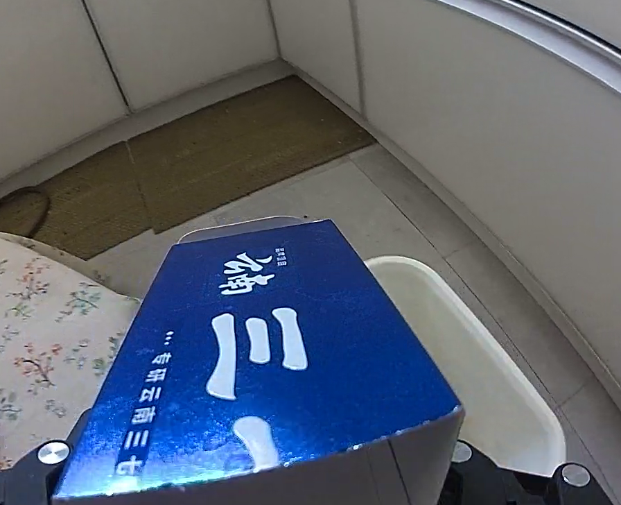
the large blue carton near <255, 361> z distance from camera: 7.2 cm.
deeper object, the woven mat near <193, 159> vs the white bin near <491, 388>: The woven mat.
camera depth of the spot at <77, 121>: 87.4 cm.
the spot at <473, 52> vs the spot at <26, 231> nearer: The spot at <473, 52>.
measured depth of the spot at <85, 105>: 85.9 cm.
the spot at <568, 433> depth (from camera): 45.5 cm.
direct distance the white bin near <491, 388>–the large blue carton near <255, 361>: 27.3 cm.
